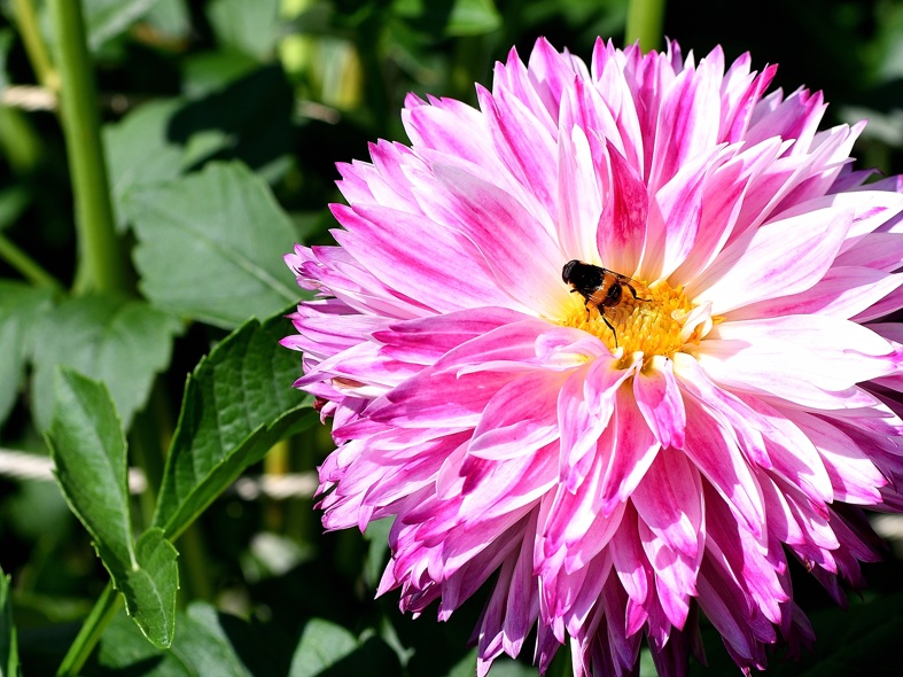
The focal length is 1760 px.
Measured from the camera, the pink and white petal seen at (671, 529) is 35.9 cm away.
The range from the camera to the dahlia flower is 39.3 cm.
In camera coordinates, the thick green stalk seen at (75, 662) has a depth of 40.8 cm.
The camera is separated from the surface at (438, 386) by 36.2 cm.
